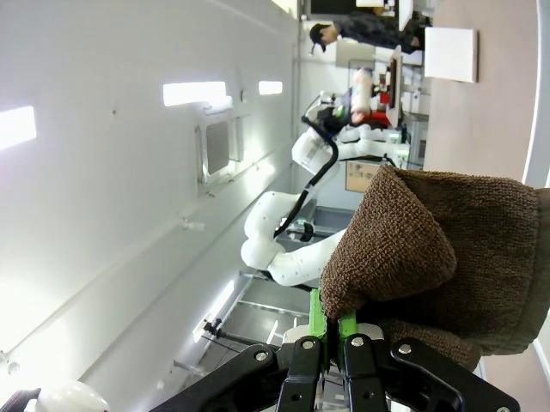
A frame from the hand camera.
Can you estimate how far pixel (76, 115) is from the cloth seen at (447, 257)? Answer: 2.0 m
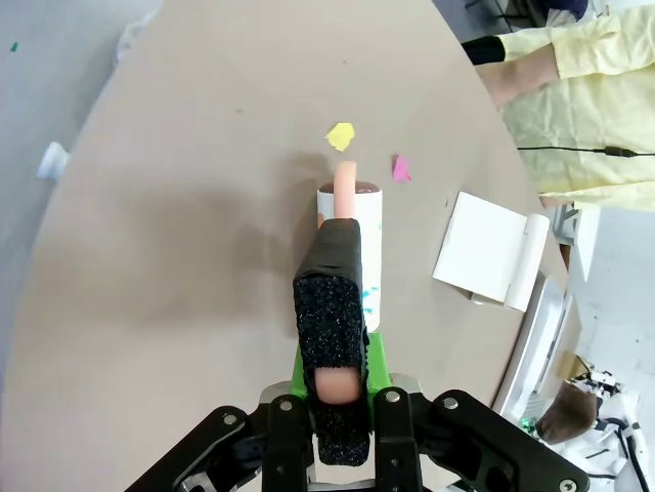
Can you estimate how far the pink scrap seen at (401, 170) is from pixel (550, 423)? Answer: 0.7 m
